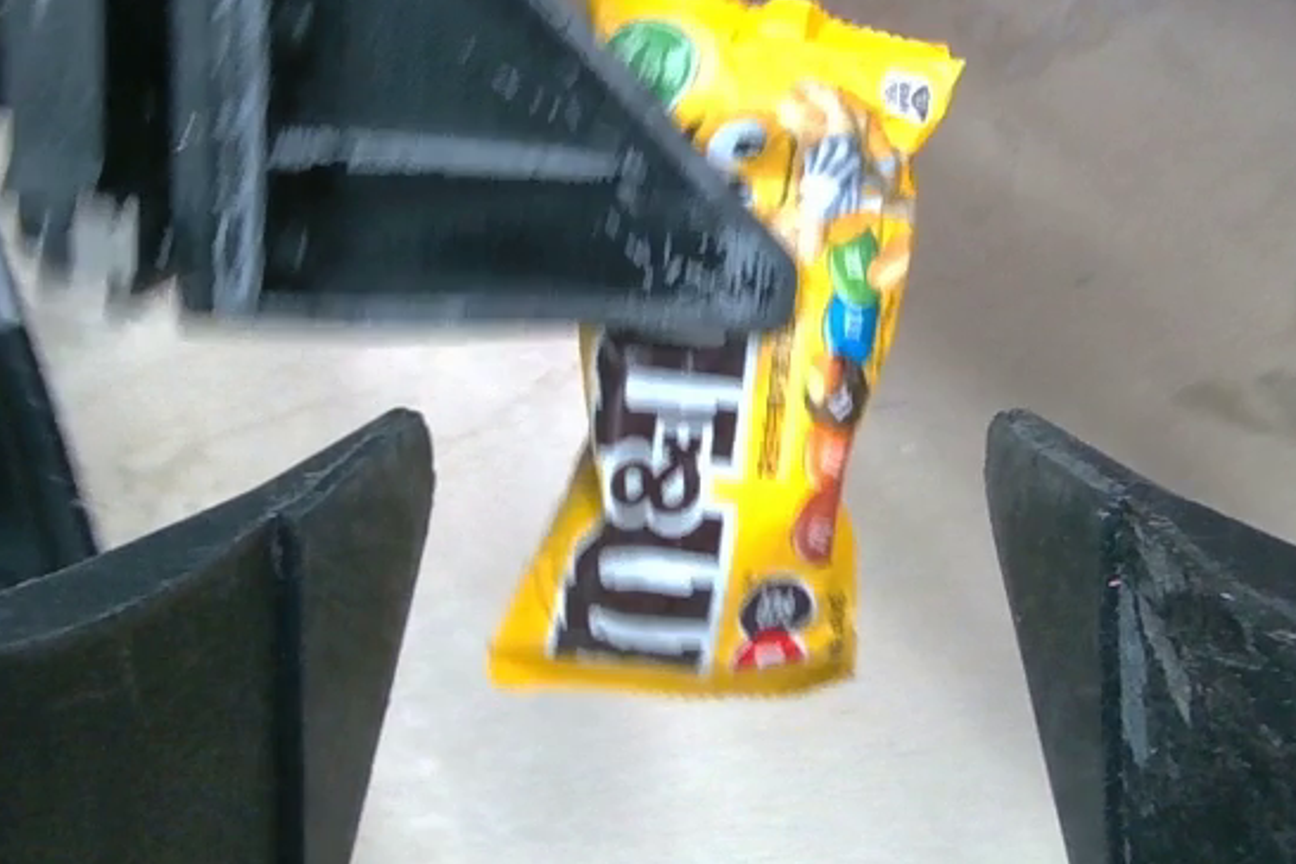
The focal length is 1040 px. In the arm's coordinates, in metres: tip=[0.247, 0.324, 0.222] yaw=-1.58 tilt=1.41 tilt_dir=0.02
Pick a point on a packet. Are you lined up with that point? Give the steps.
Packet: at (682, 594)
Going straight down, the gripper lands at: (725, 473)
Error right in the picture ≈ -0.009 m
Error up in the picture ≈ -0.016 m
Picture right, in the arm's axes = (cos(yaw), sin(yaw)) = (cos(-1.58), sin(-1.58)) = (-0.009, -1.000)
Picture up, in the arm's axes = (-sin(yaw), cos(yaw)) = (1.000, -0.009)
Move = error right · picture right + error up · picture up = -0.009 · (-0.009, -1.000) + (-0.016) · (1.000, -0.009) = (-0.016, 0.009) m
Target = tip + move = (0.247, 0.324) + (-0.016, 0.009) = (0.231, 0.333) m
Length of the move = √((-0.016)² + 0.009²) = 0.018 m
Lined up (within 0.02 m)? 0.018 < 0.02, so yes
